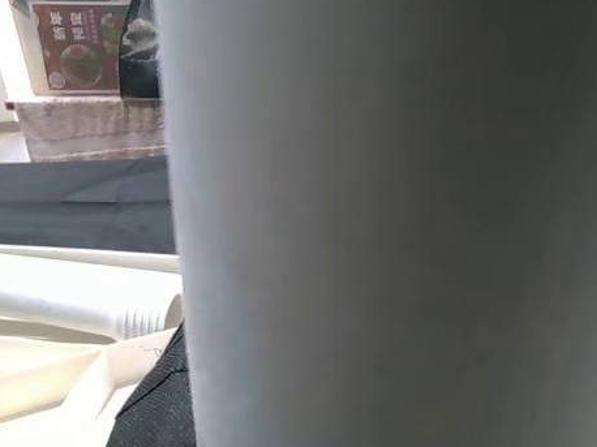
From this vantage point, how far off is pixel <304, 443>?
~53 mm
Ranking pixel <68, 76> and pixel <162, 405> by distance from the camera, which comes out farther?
pixel <68, 76>
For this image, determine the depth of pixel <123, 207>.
~605 mm
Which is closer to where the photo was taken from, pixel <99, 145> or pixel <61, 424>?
pixel <61, 424>
